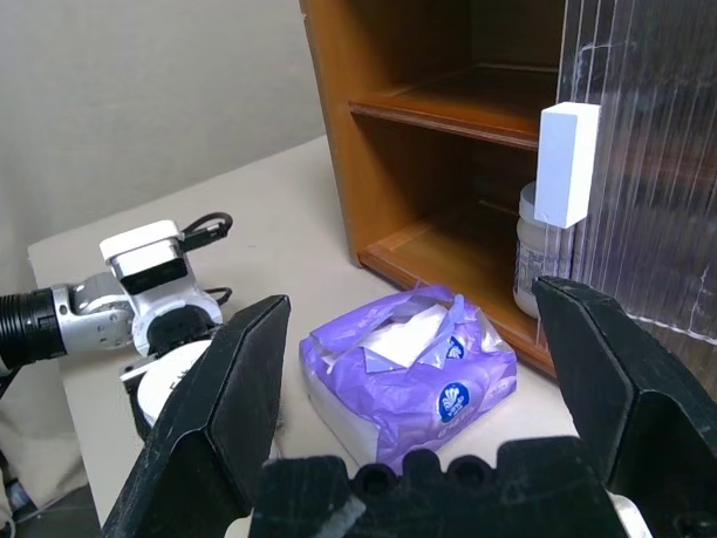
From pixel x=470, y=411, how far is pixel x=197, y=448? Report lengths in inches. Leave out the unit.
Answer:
8.3
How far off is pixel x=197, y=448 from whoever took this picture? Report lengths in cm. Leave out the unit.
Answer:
6.7
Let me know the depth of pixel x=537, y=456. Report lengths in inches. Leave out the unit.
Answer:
2.4
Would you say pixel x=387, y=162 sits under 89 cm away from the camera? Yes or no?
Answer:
yes
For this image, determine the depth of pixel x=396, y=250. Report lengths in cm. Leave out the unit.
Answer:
43.2
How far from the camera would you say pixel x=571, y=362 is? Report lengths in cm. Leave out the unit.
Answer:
8.9
